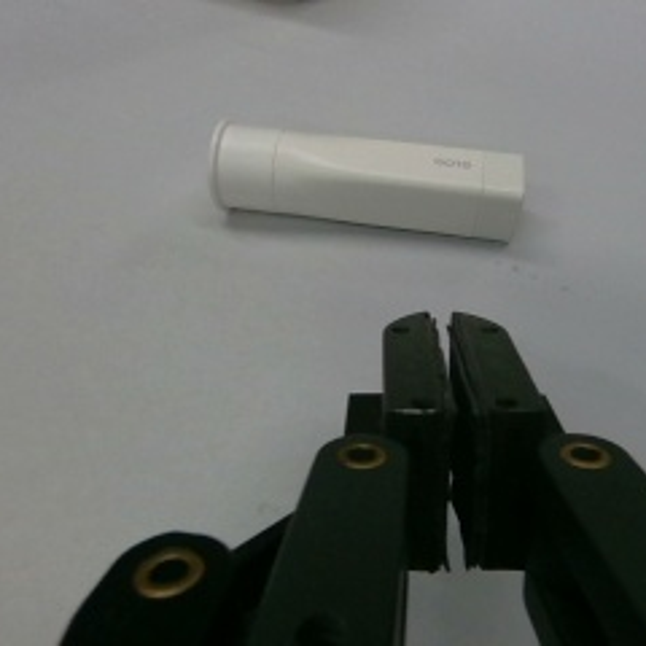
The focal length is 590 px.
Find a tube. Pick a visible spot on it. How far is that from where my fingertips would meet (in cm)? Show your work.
Where the fingertips would meet: at (435, 356), depth ~ 11.2 cm
Tube: at (367, 181), depth ~ 16.5 cm
Forward = object depth - fingertip depth = 16.5 - 11.2 = 5.3 cm
Right of the fingertips ~ -1.5 cm
Down from the fingertips ~ -4.6 cm
Total distance = sqrt(forward**2 + right**2 + down**2) = sqrt(5.3**2 + (-1.5)**2 + (-4.6)**2) = 7.2 cm
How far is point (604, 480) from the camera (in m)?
0.06
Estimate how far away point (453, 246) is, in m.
0.17
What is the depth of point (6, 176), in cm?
19.4
